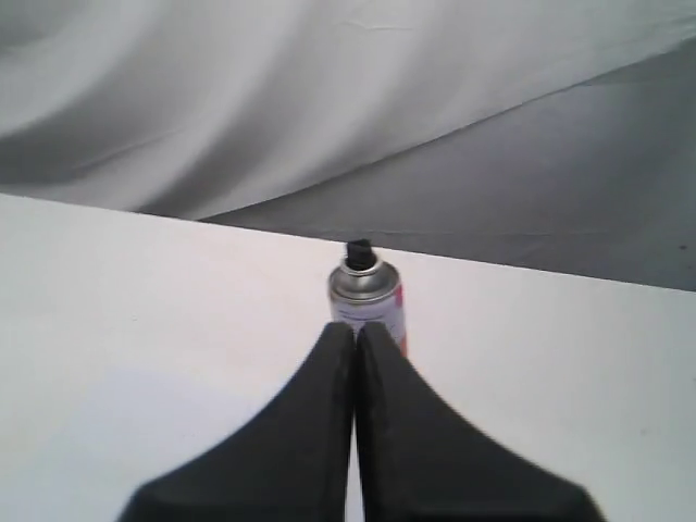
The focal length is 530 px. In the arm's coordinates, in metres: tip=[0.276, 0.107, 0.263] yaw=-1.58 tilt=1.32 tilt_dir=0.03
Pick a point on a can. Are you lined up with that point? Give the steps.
Can: pixel (368, 305)
Spot straight below the gripper: below the picture
Error right in the picture ≈ -0.002 m
Error up in the picture ≈ 0.216 m
Picture right, in the arm's axes = (cos(yaw), sin(yaw)) = (cos(-1.58), sin(-1.58)) = (-0.009, -1.000)
Picture up, in the arm's axes = (-sin(yaw), cos(yaw)) = (1.000, -0.009)
Move = error right × picture right + error up × picture up = -0.002 × (-0.009, -1.000) + 0.216 × (1.000, -0.009) = (0.216, 0.000) m
Goal = tip + move = (0.276, 0.107) + (0.216, 0.000) = (0.492, 0.107) m
Length of the move = √(0.216² + 0.000²) = 0.216 m
Lined up (within 0.02 m)? 0.216 ≥ 0.02, so no
